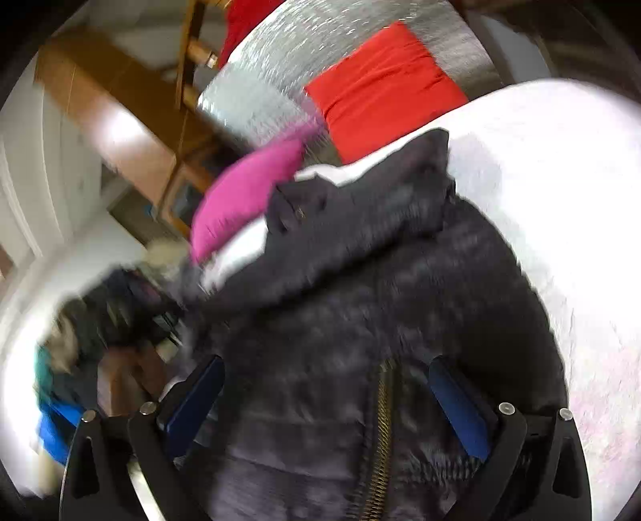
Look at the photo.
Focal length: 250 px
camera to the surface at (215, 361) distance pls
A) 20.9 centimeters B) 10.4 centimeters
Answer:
B)
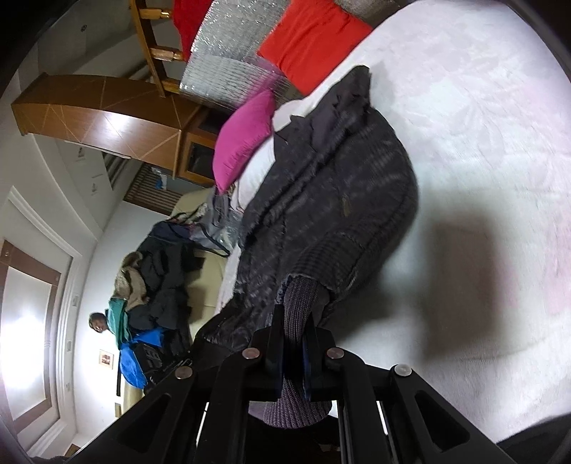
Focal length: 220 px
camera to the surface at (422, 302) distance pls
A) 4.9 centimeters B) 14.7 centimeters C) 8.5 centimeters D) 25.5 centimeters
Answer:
B)
